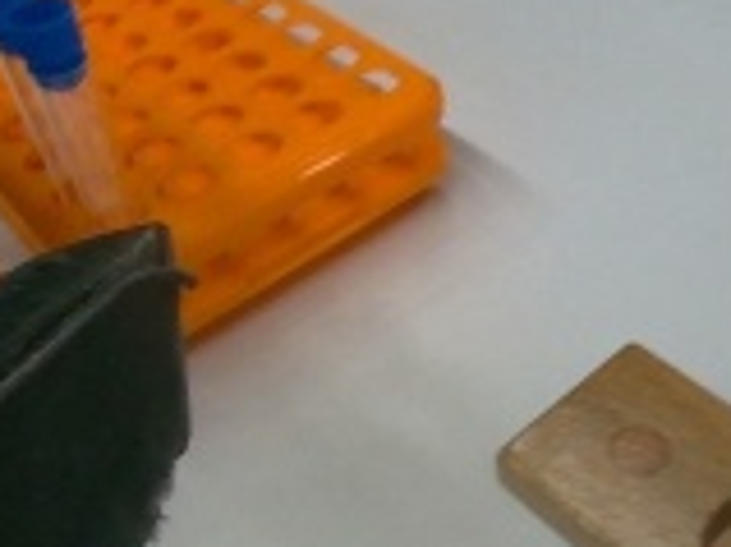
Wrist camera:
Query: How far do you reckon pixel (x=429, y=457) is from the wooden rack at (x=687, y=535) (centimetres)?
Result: 13.0 centimetres
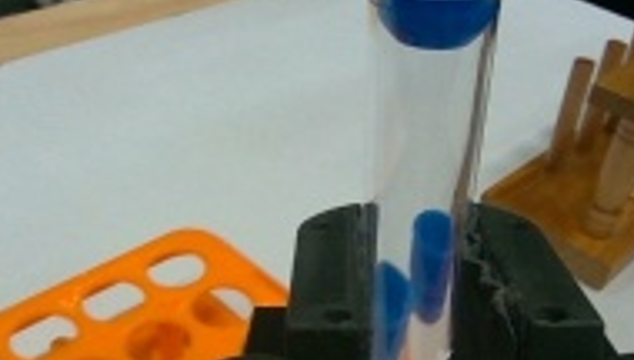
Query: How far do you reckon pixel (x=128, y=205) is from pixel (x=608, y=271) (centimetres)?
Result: 21.1 centimetres
